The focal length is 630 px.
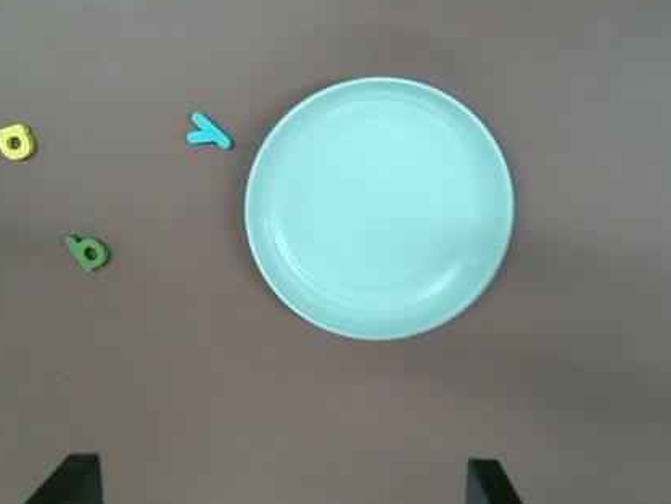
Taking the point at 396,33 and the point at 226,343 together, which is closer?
the point at 396,33

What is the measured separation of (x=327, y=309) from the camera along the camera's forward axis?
49.7 cm

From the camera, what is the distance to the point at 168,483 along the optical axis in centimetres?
55.8

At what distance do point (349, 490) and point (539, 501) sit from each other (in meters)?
0.168

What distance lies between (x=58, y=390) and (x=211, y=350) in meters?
0.142

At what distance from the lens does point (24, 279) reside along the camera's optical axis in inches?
20.18

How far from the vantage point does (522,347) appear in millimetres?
514

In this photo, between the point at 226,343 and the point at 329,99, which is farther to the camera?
the point at 226,343

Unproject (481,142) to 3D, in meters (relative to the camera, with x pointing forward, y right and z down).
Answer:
(0.451, 0.106, -0.079)

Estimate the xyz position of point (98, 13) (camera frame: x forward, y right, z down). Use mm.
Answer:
(457, -176, -177)

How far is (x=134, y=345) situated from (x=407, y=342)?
0.230 metres

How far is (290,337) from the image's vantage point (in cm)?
51.8

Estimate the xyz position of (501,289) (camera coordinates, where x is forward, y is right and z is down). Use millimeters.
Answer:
(502, 133, 30)

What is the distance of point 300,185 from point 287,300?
8.9 centimetres

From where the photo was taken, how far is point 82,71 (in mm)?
468

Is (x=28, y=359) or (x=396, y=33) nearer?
(x=396, y=33)

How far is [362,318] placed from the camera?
19.65 inches

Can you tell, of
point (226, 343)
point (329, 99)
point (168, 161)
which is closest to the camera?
point (329, 99)

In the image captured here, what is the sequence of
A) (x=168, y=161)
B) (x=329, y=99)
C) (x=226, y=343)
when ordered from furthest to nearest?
(x=226, y=343), (x=168, y=161), (x=329, y=99)

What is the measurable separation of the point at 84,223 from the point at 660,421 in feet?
1.663

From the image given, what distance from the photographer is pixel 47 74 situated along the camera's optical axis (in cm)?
46.9

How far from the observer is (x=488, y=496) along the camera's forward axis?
129 millimetres

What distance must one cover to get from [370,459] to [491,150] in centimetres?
28.4
